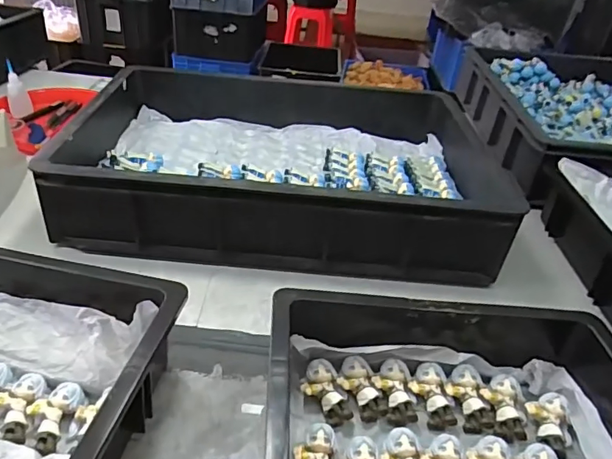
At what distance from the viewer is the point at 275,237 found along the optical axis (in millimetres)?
603

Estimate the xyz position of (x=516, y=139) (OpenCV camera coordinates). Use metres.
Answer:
(0.355, -0.153, 0.852)

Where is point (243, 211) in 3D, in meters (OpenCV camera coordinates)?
(-0.076, -0.022, 0.581)

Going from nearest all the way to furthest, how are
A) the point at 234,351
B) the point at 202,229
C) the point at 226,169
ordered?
the point at 234,351
the point at 202,229
the point at 226,169

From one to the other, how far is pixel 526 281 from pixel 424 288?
128 millimetres

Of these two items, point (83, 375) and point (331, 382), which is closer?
point (83, 375)

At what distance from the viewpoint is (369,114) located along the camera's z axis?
0.881 meters

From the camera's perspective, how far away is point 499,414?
462mm

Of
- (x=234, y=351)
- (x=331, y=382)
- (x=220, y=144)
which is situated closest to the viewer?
(x=331, y=382)

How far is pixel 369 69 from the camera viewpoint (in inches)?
92.87

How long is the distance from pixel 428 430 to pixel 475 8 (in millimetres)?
1782

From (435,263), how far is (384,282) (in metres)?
0.068

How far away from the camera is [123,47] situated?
7.417ft

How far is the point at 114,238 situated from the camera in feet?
1.930

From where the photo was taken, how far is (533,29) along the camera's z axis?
1.792 m

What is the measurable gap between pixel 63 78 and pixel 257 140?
1.737 ft

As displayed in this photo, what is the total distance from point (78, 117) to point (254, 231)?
283 mm

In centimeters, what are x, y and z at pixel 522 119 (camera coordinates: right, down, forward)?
(35.1, -18.0, 82.1)

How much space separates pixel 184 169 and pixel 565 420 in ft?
1.831

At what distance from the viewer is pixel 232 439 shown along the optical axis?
42.7 centimetres

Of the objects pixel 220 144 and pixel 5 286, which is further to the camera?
pixel 220 144

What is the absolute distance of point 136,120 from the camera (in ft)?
2.769

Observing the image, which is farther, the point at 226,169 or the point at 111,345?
the point at 226,169
